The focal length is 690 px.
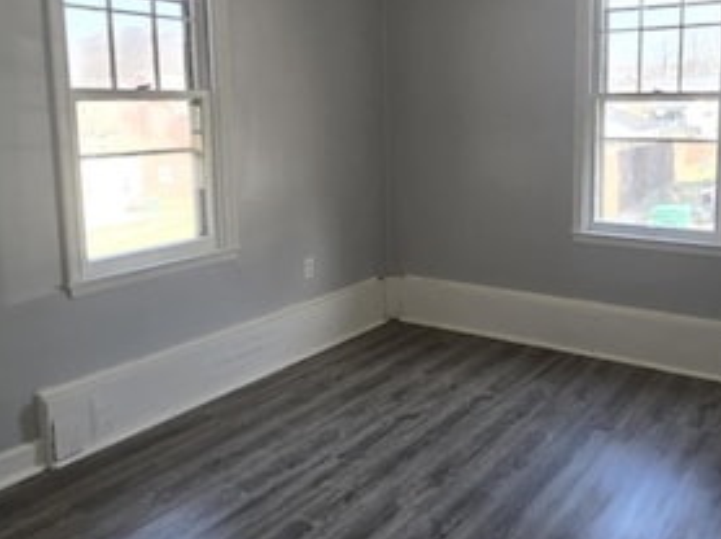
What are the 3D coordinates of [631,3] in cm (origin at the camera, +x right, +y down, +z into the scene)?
(151, -148, 352)

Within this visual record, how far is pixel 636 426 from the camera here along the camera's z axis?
310 cm

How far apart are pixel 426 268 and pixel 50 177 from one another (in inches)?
96.0

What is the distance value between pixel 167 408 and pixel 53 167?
1241 mm

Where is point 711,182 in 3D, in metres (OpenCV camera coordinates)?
(1.89, -0.47, 3.42)

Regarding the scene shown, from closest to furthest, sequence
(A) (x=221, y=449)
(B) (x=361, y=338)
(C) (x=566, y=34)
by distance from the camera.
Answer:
(A) (x=221, y=449)
(C) (x=566, y=34)
(B) (x=361, y=338)

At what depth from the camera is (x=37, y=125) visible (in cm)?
288

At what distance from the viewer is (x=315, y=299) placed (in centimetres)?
427

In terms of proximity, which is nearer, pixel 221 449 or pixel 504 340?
pixel 221 449

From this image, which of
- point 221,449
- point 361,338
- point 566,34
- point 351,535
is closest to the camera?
point 351,535

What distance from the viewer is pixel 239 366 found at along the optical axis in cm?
380

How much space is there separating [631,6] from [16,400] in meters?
3.49

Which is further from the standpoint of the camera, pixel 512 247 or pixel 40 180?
pixel 512 247

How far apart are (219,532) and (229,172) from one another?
178cm

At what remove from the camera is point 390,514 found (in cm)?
259

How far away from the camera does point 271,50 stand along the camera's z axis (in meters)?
3.75

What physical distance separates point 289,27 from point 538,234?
190 centimetres

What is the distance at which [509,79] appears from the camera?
13.1ft

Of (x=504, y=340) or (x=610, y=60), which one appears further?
(x=504, y=340)

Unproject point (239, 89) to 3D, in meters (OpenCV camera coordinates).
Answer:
(-0.61, -0.96, 3.64)

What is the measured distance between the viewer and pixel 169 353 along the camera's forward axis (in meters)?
3.48

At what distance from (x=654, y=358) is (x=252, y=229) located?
7.64 ft

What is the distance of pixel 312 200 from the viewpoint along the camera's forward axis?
13.7 feet
